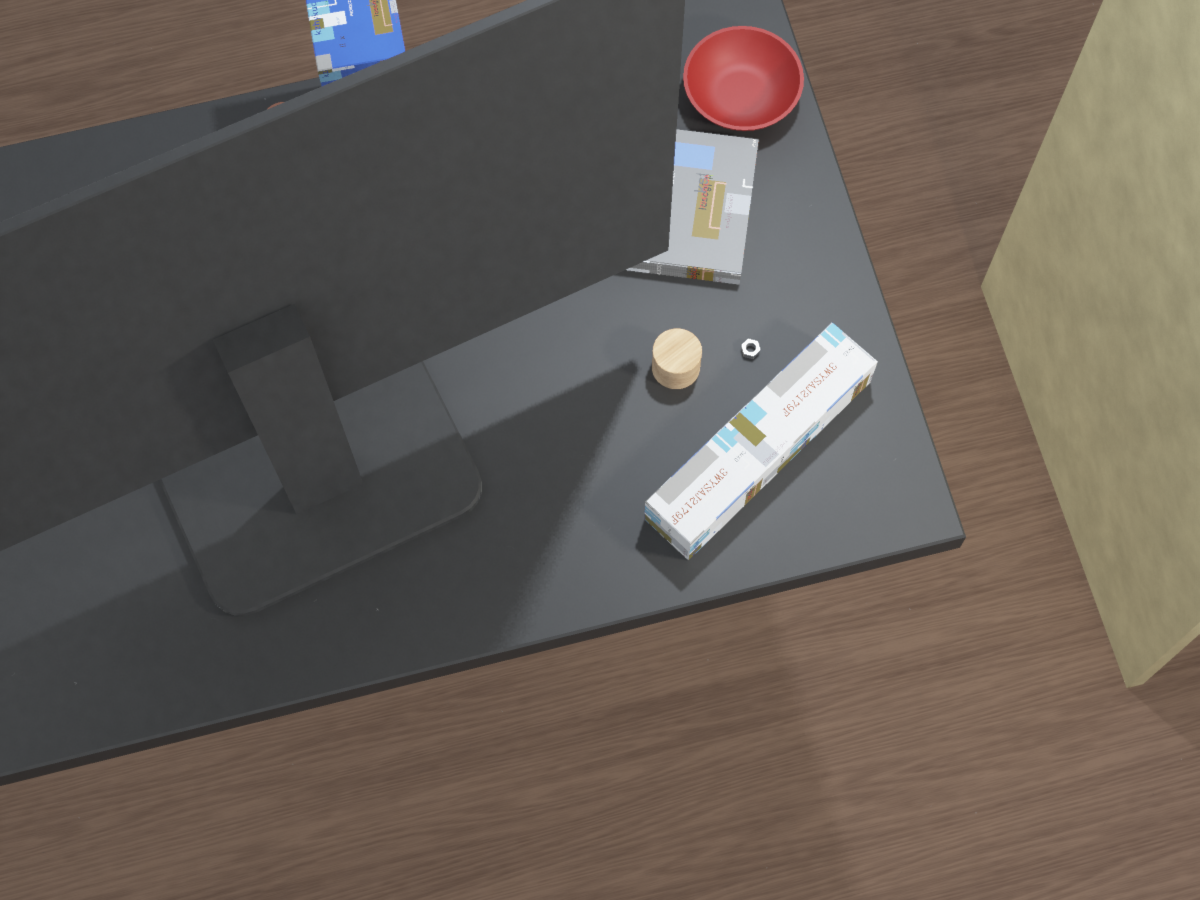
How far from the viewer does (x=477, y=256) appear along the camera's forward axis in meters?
1.227

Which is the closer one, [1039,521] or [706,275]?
[706,275]

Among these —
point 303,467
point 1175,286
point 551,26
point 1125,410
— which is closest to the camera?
point 551,26

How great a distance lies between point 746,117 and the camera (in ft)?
5.007

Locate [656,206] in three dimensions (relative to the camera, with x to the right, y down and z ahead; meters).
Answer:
(0.039, -0.168, 1.287)

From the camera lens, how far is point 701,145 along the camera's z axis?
149.9 cm

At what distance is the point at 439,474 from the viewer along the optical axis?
1410mm

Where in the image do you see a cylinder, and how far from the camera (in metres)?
(676,358), 1.420 metres

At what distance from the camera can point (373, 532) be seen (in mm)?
1394

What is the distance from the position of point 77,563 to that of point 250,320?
0.338 metres

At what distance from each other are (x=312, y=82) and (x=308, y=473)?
0.382 metres

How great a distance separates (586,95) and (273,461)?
0.361m

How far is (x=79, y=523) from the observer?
1.408 m

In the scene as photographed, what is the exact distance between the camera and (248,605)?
137.4 cm

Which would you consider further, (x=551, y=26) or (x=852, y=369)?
(x=852, y=369)

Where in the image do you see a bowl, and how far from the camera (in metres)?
[743,78], 1.539 metres

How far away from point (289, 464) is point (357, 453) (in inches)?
4.34

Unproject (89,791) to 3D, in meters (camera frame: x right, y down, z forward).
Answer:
(-0.586, 0.392, 2.137)

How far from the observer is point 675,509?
4.481 feet
